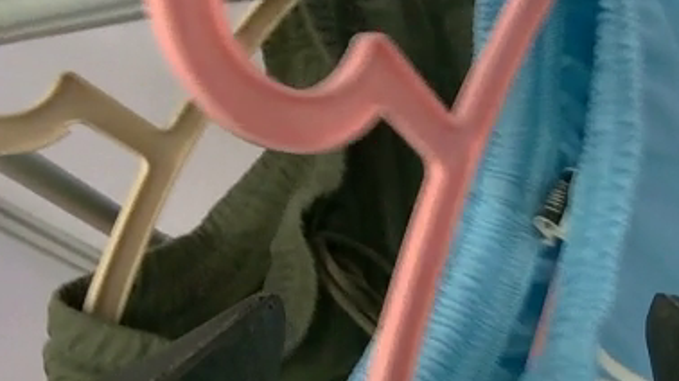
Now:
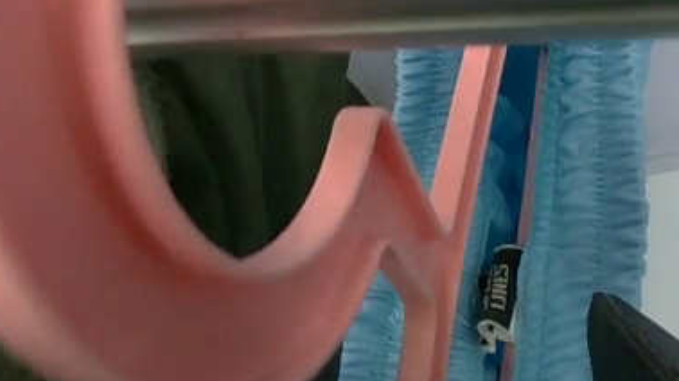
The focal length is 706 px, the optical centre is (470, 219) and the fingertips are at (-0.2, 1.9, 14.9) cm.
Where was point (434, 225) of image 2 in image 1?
[435, 110]
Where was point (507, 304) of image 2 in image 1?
[561, 209]
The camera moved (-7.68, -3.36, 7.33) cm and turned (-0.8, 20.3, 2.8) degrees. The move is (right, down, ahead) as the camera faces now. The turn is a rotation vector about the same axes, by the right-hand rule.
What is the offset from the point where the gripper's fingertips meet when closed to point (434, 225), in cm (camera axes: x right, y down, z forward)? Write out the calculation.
Match in image 1: (435, 110)
Lens distortion: small
Corrected for the turn = (435, 110) rotated by (0.8, -20.3, -2.8) degrees = (162, 98)
Disparity in x = 162 - 434 = -272 px
Pixels from centre = 162 - 470 = -308 px
Depth = (focal length · move right - pixels from centre · move ahead) / disparity = (706 · (-7.68) - (-308) · 7.33) / (-272) = (-5422.08 - (-2257.64)) / (-272) = -3164.44 / (-272) = 11.6 cm
Right of the camera = (x - centre x) · depth / focal length = (434 - 470) · 11.6 / 706 = -0.6 cm
Down from the camera = (y - centre y) · depth / focal length = (225 - 219) · 11.6 / 706 = 0.1 cm
From the fingertips = (right, down, depth) - fingertips = (-0.6, 0.1, 11.6) - (-0.2, 1.9, 14.9) = (-0.4, -1.8, -3.3) cm
If I closed now, would that point be between the fingertips? no
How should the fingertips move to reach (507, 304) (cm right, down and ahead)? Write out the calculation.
Match in image 1: (561, 209)
Lens distortion: small
Corrected for the turn = (561, 209) rotated by (0.8, -20.3, -2.8) degrees = (307, 201)
Disparity in x = 307 - 507 = -200 px
Pixels from centre = 307 - 470 = -163 px
Depth = (focal length · move right - pixels from centre · move ahead) / disparity = (706 · (-7.68) - (-163) · 7.33) / (-200) = (-5422.08 - (-1194.79)) / (-200) = -4227.29 / (-200) = 21.1 cm
Right of the camera = (x - centre x) · depth / focal length = (507 - 470) · 21.1 / 706 = 1.1 cm
Down from the camera = (y - centre y) · depth / focal length = (304 - 219) · 21.1 / 706 = 2.5 cm
From the fingertips = (right, down, depth) - fingertips = (1.1, 2.5, 21.1) - (-0.2, 1.9, 14.9) = (1.3, 0.6, 6.2) cm
If I closed now, would that point be between the fingertips? no
